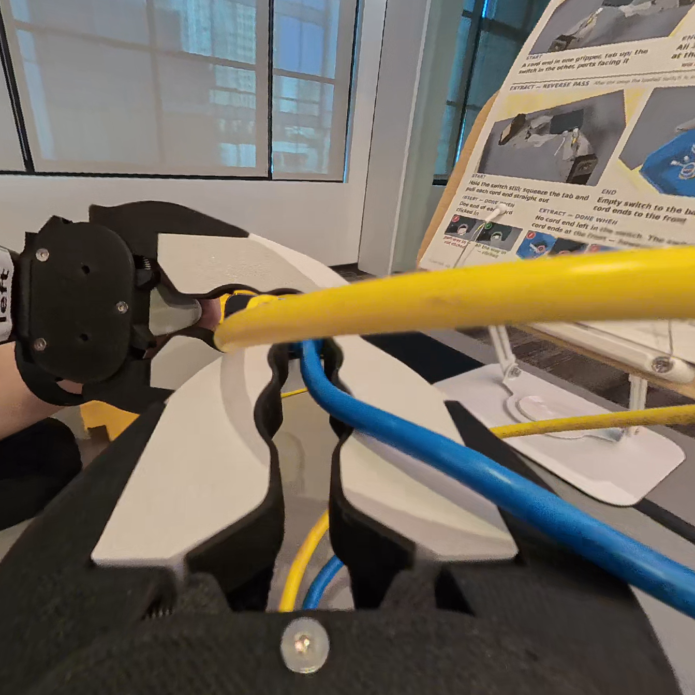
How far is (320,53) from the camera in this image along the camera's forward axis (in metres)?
3.09

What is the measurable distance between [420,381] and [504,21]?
206.02 inches

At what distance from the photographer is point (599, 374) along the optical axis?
235.6 centimetres

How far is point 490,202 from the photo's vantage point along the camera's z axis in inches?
17.52

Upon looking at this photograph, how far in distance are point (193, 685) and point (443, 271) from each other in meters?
0.06

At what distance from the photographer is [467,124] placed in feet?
14.19

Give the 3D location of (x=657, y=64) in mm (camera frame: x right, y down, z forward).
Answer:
(246, -226, 363)

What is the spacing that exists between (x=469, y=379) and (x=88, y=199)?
2699mm

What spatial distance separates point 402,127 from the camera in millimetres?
3281

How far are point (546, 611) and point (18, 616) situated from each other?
0.236 ft

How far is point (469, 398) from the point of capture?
51.4cm

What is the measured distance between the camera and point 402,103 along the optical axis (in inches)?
127.38

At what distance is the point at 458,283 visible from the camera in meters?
0.05

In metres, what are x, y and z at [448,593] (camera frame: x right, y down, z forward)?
(0.015, 0.036, 0.062)

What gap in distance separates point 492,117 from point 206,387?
47.6 centimetres

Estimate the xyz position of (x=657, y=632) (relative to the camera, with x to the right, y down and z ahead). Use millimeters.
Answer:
(195, 182, 282)

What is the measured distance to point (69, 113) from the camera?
2253 millimetres
